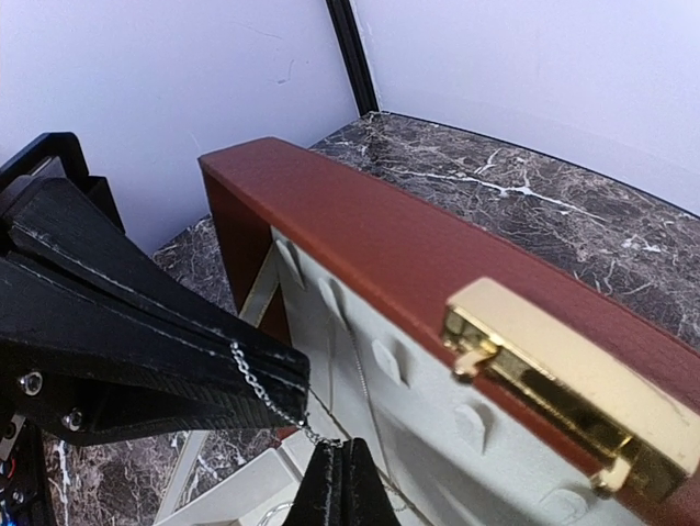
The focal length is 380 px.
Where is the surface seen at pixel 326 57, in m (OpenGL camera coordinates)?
(-0.041, 0.372, -0.613)

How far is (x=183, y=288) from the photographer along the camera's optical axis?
0.073 m

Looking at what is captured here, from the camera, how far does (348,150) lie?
56.5 centimetres

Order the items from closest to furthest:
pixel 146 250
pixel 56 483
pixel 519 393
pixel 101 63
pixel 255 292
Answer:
pixel 519 393
pixel 255 292
pixel 56 483
pixel 101 63
pixel 146 250

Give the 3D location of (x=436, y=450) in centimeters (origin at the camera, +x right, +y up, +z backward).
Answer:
(2.3, -5.0, -9.1)

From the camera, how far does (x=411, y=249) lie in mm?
61

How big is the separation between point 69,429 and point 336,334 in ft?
0.279

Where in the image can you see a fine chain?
(359, 372)

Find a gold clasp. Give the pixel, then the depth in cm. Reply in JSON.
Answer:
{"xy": [553, 378], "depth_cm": 3.3}

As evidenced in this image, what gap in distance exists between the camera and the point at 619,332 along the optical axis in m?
0.042

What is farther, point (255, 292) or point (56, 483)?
point (56, 483)

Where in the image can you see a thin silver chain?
(260,389)

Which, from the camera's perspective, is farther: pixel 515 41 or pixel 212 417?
pixel 515 41

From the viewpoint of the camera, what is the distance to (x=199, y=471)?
25.5 centimetres

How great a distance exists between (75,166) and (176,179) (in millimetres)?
486

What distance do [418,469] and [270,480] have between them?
15.3 cm

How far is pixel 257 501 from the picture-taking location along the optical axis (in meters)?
0.222

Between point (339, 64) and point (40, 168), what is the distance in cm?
65.2

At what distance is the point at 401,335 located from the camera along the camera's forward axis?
8.4 cm

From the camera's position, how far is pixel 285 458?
0.197 metres
